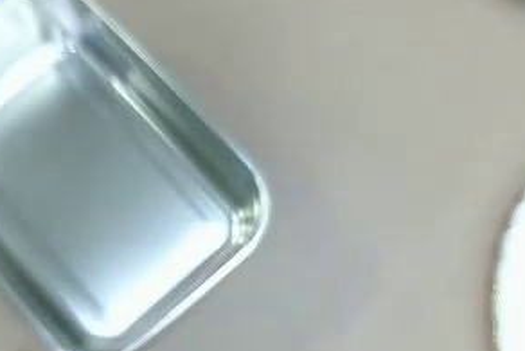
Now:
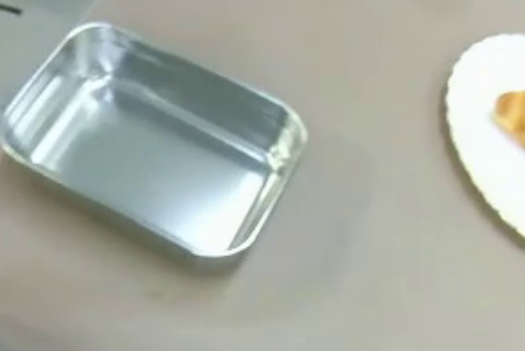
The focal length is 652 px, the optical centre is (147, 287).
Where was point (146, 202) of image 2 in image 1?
[66, 229]
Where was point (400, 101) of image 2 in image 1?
[459, 188]
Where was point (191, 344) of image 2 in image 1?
out of view
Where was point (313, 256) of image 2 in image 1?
out of view
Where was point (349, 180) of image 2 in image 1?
[338, 280]
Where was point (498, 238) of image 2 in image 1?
out of view
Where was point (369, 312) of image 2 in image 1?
out of view
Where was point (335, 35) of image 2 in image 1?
[411, 66]
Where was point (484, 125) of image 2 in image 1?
out of view
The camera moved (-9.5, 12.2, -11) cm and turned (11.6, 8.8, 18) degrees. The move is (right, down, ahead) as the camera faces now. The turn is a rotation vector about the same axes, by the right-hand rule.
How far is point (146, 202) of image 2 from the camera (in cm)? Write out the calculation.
In image 1: (66, 229)
Lens distortion: small
Without the rotation = (66, 229) rotated by (-11.6, -8.8, -18) degrees = (-32, 405)
Shift in y = 405 - 202 = 203 px
Pixels from centre = 405 - 287 = 118 px
Depth = (focal length * move down - pixels from centre * move ahead) / shift = (652 * 12.2 - 118 * (-11)) / 203 = (7954.4 - (-1298)) / 203 = 9252.4 / 203 = 45.6 cm
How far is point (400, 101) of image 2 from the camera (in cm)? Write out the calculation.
In image 1: (459, 188)
Lens distortion: too large to triangulate
Depth by eye ~ 49.1 cm
